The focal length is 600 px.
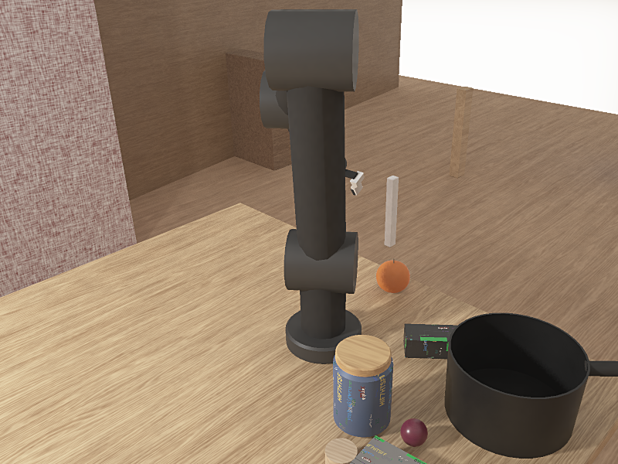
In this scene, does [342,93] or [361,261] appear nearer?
[342,93]

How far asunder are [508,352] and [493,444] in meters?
0.19

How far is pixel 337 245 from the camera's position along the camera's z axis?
3.182ft

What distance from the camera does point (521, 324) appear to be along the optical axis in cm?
97.6

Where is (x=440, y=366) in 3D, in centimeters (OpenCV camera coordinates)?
(22.8, 23.4, 103.7)

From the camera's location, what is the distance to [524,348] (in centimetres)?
99.2

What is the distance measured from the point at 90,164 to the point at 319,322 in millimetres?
2049

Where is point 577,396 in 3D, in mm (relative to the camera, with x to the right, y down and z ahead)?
(371, 227, 828)

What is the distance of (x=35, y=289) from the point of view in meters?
1.29

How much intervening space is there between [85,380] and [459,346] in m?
0.63

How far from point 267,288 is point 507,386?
521mm

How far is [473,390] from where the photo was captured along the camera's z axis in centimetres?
84.4

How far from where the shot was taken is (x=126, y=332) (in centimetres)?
114.5

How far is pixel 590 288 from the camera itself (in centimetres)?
267.8

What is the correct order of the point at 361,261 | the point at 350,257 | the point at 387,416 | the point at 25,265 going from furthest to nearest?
the point at 25,265 > the point at 361,261 > the point at 350,257 > the point at 387,416

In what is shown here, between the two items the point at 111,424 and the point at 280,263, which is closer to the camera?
the point at 111,424

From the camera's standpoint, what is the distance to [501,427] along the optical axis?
83.9 cm
